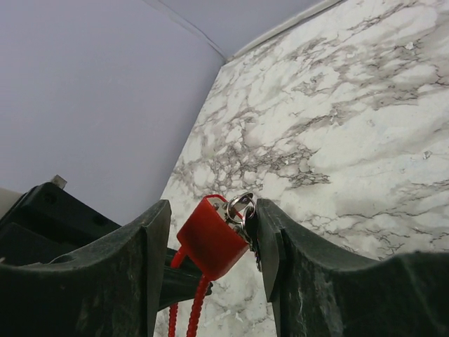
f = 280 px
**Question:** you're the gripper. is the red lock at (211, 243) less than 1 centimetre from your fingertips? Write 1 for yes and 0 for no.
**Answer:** 0

